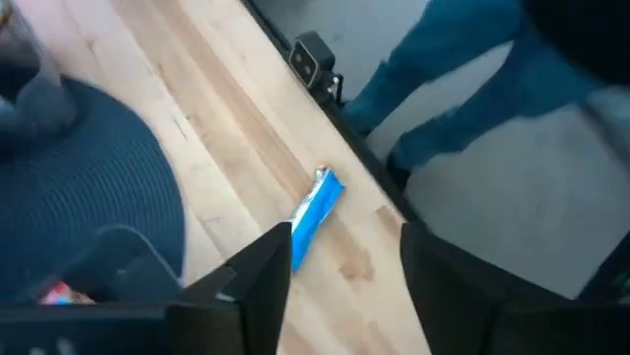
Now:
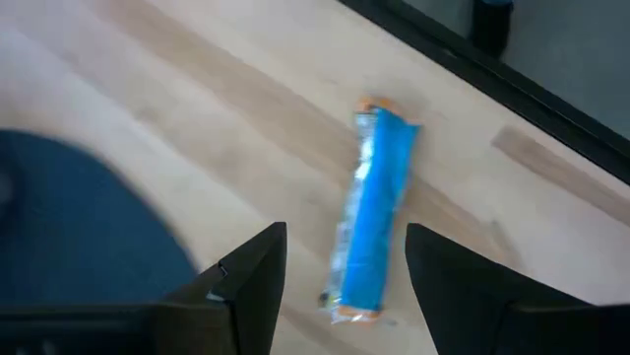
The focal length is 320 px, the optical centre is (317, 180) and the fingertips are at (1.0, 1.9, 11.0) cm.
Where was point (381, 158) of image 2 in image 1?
[322, 193]
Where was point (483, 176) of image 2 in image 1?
[366, 225]
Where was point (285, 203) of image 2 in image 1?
[259, 202]
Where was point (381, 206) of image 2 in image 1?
[314, 219]
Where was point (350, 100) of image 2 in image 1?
[314, 161]
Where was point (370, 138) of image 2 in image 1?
[320, 183]
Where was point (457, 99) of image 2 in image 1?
[366, 183]
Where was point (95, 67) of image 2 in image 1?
[174, 79]
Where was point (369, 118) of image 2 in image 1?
[323, 173]
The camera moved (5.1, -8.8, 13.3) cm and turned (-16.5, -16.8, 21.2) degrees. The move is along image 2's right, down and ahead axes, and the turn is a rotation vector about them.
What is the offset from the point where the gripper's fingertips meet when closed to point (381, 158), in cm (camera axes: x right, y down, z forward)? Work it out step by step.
Match in image 1: (322, 193)
Lens distortion: small
Corrected for the turn = (322, 193) rotated by (16.5, 16.8, -21.2) degrees = (406, 78)
Parallax in y = 78 - 158 = -80 px
Pixels from centre = 78 - 180 = -102 px
Depth = (focal length * move down - pixels from centre * move ahead) / parallax = (320 * (-8.8) - (-102) * 13.3) / (-80) = (-2816 - (-1356.6)) / (-80) = -1459.4 / (-80) = 18.2 cm
Right of the camera = (x - centre x) * depth / focal length = (381 - 317) * 18.2 / 320 = 3.6 cm
Down from the camera = (y - centre y) * depth / focal length = (158 - 180) * 18.2 / 320 = -1.3 cm
From the fingertips = (right, down, depth) - fingertips = (3.6, -1.3, 18.2) - (1.0, 1.9, 11.0) = (2.6, -3.2, 7.2) cm
Would closing now pinch that exact spot? no
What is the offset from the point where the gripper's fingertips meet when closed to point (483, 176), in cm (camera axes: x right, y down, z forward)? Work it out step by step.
Match in image 1: (366, 225)
Lens distortion: small
Corrected for the turn = (366, 225) rotated by (16.5, 16.8, -21.2) degrees = (466, 92)
Parallax in y = 92 - 176 = -84 px
Pixels from centre = 92 - 180 = -88 px
Depth = (focal length * move down - pixels from centre * move ahead) / parallax = (320 * (-8.8) - (-88) * 13.3) / (-84) = (-2816 - (-1170.4)) / (-84) = -1645.6 / (-84) = 19.6 cm
Right of the camera = (x - centre x) * depth / focal length = (483 - 317) * 19.6 / 320 = 10.2 cm
Down from the camera = (y - centre y) * depth / focal length = (176 - 180) * 19.6 / 320 = -0.2 cm
From the fingertips = (right, down, depth) - fingertips = (10.2, -0.2, 19.6) - (1.0, 1.9, 11.0) = (9.2, -2.1, 8.6) cm
Would closing now pinch that exact spot? no
